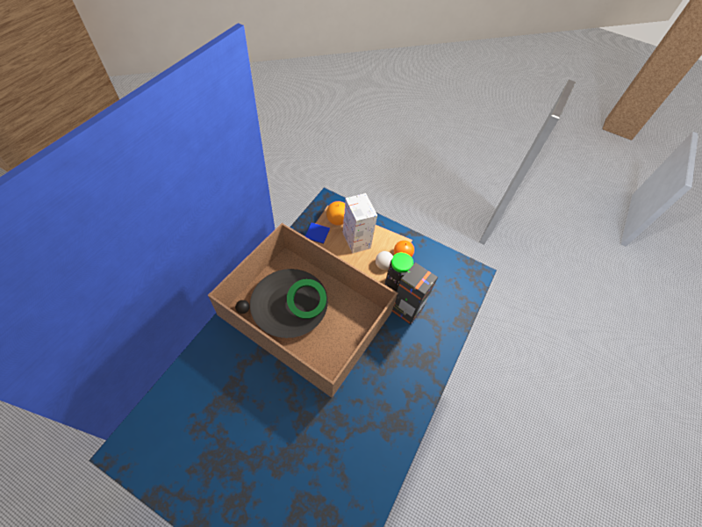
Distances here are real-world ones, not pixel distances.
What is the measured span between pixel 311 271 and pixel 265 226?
2.054ft

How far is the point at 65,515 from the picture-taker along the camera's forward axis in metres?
1.621

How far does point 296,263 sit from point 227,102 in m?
0.521

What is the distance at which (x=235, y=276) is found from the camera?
1.100m

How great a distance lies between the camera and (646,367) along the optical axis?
213.1 centimetres

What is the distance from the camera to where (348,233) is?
1252 millimetres

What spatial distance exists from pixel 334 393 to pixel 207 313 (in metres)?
0.856

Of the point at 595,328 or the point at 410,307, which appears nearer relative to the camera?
the point at 410,307

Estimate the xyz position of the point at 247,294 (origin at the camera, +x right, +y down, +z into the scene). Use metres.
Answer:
(-0.303, 0.092, 1.177)

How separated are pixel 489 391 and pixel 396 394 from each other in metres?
1.156

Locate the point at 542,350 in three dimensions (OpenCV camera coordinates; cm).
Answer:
(102.8, 46.8, 214.5)

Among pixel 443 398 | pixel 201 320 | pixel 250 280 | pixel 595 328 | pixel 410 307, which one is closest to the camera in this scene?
pixel 410 307

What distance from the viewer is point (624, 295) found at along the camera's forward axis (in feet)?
7.775

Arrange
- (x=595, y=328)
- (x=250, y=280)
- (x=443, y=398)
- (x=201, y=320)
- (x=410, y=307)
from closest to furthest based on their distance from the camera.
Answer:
(x=410, y=307) < (x=250, y=280) < (x=201, y=320) < (x=443, y=398) < (x=595, y=328)

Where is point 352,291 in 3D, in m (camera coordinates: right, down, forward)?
(0.004, 0.083, 1.206)

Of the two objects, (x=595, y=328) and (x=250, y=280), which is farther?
(x=595, y=328)

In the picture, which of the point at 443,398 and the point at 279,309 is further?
the point at 443,398

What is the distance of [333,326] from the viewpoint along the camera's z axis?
114.0cm

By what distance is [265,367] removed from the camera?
1.066 metres

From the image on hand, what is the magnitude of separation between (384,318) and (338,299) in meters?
0.156

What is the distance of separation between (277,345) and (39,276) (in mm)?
557

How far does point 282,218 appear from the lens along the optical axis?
2.517 metres

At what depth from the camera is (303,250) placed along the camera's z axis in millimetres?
1218
